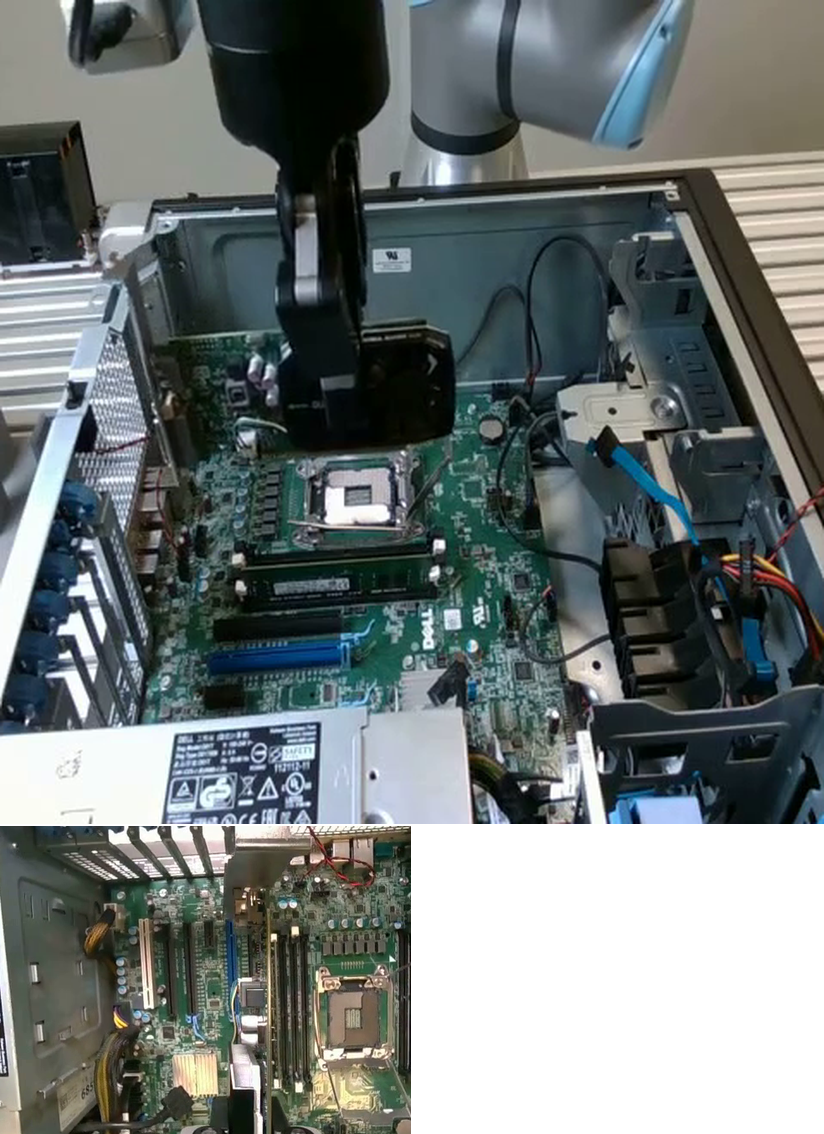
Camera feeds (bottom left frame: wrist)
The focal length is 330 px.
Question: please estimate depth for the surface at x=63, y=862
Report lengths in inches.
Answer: Roughly 10.0 in.

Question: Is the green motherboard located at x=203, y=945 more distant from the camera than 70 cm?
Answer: No.

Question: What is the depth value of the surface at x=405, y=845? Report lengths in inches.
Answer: Roughly 11.4 in.

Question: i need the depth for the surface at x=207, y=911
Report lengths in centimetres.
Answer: Roughly 32.2 cm.

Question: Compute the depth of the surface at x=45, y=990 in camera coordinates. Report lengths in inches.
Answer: Roughly 8.8 in.

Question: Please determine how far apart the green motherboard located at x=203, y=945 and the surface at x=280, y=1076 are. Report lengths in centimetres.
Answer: Roughly 14.8 cm.

